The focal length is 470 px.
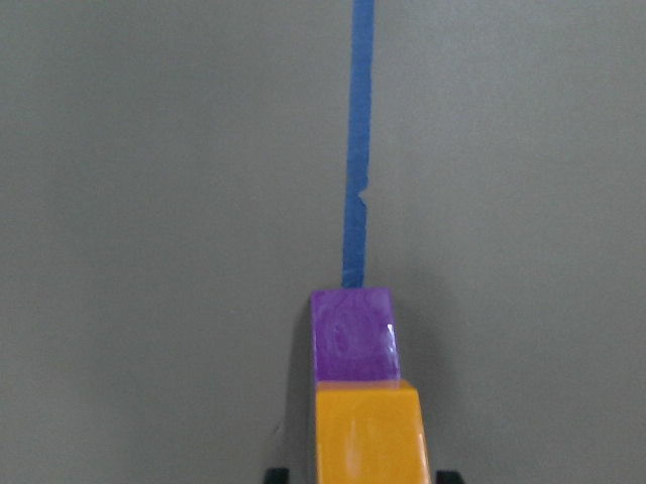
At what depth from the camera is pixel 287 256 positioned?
7.97 inches

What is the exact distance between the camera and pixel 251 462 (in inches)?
7.57

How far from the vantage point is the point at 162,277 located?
0.201 m

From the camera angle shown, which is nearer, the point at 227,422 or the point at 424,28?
the point at 227,422

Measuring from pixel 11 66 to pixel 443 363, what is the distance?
235 mm

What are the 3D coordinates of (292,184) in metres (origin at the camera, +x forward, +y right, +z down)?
(0.206, -0.014, -0.025)

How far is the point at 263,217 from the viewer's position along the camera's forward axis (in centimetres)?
20.4

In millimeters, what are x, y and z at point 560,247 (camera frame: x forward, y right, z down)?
(202, 103, 3)

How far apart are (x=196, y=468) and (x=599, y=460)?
0.166m

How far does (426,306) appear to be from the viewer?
20.0cm

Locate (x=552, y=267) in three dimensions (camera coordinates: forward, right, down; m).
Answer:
(0.201, 0.099, 0.012)

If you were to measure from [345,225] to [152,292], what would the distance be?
88 millimetres

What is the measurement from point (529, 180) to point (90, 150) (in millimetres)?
195

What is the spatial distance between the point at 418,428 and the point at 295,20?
0.180 metres

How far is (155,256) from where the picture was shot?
0.203 meters

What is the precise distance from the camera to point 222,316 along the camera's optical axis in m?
0.199

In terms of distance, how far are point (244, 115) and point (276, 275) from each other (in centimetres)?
7.4

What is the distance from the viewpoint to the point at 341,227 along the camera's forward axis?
0.204 meters

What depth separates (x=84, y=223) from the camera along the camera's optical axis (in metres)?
0.204

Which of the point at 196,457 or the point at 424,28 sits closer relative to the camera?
the point at 196,457

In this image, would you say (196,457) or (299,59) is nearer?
(196,457)
